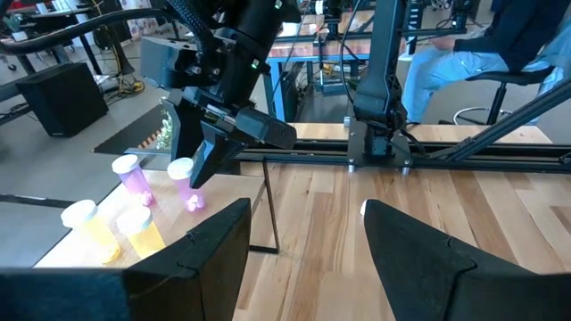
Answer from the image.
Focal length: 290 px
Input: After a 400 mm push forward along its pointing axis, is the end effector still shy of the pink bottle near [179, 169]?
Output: No.
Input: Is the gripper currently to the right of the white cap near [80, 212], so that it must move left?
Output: Yes.
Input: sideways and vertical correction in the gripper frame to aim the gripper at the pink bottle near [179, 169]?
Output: 121 mm left, then 52 mm down.
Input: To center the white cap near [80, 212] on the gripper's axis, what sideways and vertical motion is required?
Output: 191 mm left, then 71 mm down.
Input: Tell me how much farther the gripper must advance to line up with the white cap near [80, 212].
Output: 123 mm.
